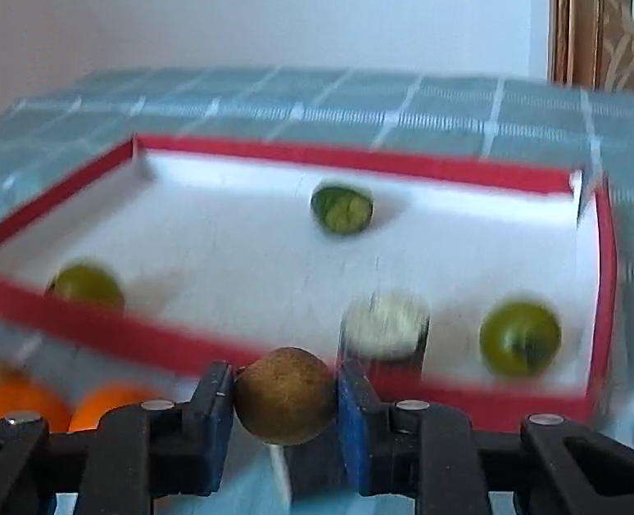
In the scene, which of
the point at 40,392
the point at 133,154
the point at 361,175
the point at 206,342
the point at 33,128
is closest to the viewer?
the point at 40,392

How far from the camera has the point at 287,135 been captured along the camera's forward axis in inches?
19.95

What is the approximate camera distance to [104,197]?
39.3cm

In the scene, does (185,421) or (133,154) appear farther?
(133,154)

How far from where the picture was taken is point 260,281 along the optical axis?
313 millimetres

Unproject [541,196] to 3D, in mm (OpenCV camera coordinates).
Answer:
(132, -35, 343)

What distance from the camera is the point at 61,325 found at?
264mm

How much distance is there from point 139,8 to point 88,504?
0.945 metres

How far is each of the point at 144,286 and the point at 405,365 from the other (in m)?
0.154

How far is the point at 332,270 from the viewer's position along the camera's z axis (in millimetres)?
318

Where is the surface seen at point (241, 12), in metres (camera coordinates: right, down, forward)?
(-0.112, -0.370, 0.870)

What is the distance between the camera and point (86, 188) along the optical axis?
0.381 meters

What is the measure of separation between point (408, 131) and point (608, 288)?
29.0 centimetres

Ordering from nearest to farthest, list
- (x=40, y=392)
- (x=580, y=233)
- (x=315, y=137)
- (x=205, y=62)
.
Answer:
(x=40, y=392)
(x=580, y=233)
(x=315, y=137)
(x=205, y=62)

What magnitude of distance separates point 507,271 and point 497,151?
6.90 inches

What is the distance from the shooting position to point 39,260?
337 mm

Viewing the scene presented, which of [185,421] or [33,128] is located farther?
[33,128]

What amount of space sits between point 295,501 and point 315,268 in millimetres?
148

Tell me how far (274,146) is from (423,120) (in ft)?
0.600

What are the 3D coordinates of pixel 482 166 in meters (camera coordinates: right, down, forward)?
(0.098, -0.053, 0.350)

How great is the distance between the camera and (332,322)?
282mm

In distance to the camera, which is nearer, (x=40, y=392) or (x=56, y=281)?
(x=40, y=392)

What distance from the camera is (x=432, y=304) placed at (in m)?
0.289
